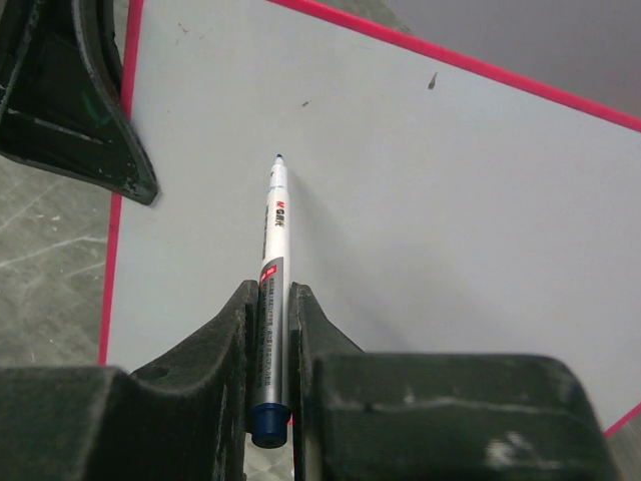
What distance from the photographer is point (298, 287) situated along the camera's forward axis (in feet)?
0.457

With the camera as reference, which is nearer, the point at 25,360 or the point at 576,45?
the point at 25,360

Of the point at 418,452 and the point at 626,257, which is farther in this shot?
the point at 626,257

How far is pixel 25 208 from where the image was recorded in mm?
374

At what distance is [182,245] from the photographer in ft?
0.885

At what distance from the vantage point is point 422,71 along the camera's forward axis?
0.211 m

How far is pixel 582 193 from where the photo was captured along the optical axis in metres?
0.256

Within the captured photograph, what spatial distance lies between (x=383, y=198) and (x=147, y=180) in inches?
5.18

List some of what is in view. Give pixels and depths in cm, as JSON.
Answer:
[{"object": "whiteboard", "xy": [464, 200], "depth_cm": 25.6}]

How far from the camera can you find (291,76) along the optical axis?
209 mm

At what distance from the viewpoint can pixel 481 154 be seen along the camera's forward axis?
24.0 centimetres

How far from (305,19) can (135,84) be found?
3.42 inches

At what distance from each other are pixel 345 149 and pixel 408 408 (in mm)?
211

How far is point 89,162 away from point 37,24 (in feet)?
0.226

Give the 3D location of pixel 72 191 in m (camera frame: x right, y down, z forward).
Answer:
(-0.232, -0.045, 0.391)

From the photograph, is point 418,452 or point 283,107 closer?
point 418,452

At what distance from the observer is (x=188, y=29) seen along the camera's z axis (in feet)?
0.631

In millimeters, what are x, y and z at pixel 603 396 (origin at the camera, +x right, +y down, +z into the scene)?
(212, 117, 337)
